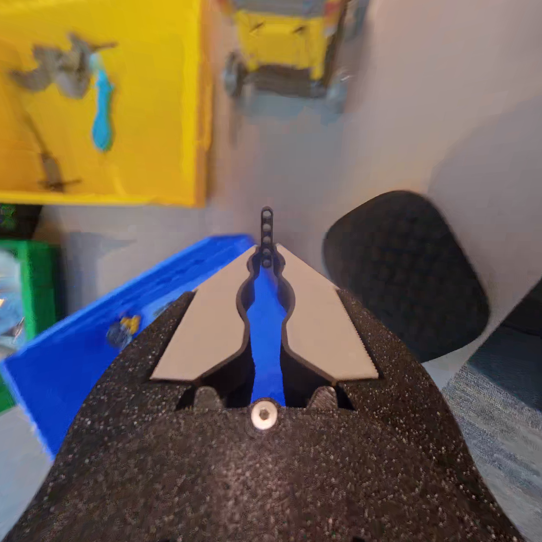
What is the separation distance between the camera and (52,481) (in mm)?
45

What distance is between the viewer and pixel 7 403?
0.959 feet

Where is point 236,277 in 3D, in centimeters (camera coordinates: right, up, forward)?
(-1.6, -0.3, 10.4)

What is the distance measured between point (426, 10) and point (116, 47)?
0.345 m

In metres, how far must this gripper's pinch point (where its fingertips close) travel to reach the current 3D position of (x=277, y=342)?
0.175

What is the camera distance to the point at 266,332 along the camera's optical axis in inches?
11.52

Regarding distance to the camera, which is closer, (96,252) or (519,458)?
(96,252)

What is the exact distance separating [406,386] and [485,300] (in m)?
0.246

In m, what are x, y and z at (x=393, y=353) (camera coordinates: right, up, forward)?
(0.038, -0.026, 0.071)

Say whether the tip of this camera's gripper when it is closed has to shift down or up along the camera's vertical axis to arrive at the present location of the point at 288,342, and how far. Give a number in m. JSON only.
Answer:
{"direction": "down", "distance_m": 0.038}

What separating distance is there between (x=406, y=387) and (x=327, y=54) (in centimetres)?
28.3

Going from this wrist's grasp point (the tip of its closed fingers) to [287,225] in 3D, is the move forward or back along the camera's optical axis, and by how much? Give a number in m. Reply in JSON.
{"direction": "forward", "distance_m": 0.121}

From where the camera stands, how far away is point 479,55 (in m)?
0.218

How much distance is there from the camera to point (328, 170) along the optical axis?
25.7cm

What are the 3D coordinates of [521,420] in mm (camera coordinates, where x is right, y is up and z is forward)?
(978, -584, 889)

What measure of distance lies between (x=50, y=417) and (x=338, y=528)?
36.4 cm

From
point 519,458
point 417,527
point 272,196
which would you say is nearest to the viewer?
point 417,527

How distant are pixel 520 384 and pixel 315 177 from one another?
0.386 metres

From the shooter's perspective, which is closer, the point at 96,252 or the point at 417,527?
the point at 417,527

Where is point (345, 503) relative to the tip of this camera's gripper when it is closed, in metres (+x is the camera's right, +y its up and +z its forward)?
(0.013, -0.055, -0.113)

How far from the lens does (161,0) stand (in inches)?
8.88

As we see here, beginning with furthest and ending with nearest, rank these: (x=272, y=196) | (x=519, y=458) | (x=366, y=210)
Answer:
(x=519, y=458) → (x=272, y=196) → (x=366, y=210)

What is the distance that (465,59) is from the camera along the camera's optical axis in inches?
8.68

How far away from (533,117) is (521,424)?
1.245m

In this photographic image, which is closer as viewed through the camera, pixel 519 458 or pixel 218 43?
pixel 218 43

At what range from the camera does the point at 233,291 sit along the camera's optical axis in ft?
0.316

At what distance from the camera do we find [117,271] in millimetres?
323
